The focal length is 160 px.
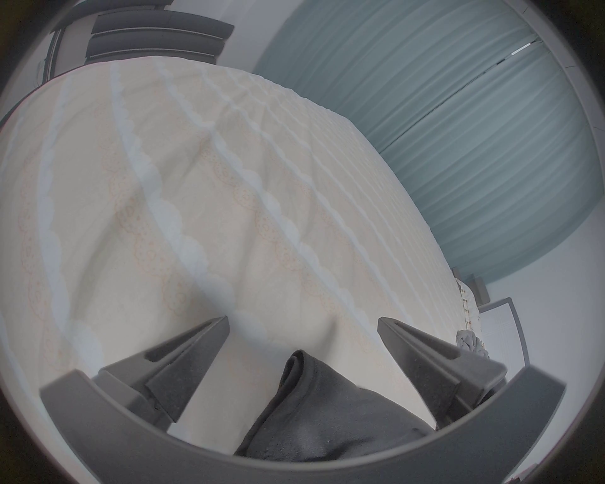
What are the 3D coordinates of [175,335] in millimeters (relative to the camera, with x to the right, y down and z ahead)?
(-66, 48, 64)

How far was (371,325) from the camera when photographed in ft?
0.520

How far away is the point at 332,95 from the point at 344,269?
1.557 metres

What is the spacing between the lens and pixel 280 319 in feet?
0.346

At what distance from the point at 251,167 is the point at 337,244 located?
0.398 ft

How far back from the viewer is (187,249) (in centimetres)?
8.6

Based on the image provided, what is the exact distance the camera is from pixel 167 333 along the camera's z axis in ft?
0.204

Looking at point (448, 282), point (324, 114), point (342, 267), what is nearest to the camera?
point (342, 267)

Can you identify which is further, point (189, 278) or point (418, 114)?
point (418, 114)

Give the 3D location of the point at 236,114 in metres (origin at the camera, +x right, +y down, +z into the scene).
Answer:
(-0.090, -0.174, 0.178)

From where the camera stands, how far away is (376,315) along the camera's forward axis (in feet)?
0.559

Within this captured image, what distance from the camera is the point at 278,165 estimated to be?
177mm

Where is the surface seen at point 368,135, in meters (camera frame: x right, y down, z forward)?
(0.524, -0.844, 1.092)

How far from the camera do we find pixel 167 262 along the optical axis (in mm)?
76

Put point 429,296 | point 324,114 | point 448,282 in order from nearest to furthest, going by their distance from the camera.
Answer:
point 429,296 → point 324,114 → point 448,282

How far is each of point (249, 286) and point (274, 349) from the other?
4.4 cm

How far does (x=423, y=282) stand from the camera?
0.334m

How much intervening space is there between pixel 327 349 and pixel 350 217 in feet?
0.563

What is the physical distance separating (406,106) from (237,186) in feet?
4.700

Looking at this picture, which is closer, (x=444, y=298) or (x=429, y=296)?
(x=429, y=296)

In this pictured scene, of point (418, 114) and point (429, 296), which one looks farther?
point (418, 114)

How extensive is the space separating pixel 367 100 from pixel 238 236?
1487 millimetres

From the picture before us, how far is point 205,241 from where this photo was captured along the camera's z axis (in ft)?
0.313
